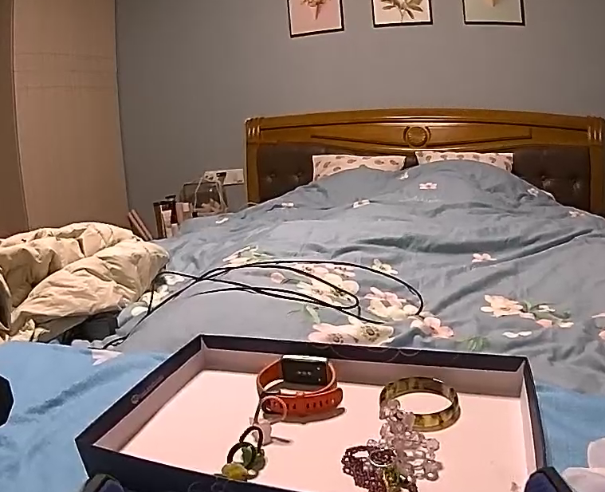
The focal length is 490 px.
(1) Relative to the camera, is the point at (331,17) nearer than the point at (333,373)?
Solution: No.
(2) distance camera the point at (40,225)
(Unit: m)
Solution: In camera coordinates, the point at (40,225) has a depth of 2.42 m.
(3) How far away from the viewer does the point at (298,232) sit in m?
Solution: The point at (298,232) has a depth from the camera of 1.21 m.
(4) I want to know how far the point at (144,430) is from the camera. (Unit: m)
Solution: The point at (144,430) lies at roughly 0.35 m from the camera.
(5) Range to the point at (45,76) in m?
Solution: The point at (45,76) has a depth from the camera of 2.39 m.
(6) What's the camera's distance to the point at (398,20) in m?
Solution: By my estimate, the point at (398,20) is 2.27 m from the camera.
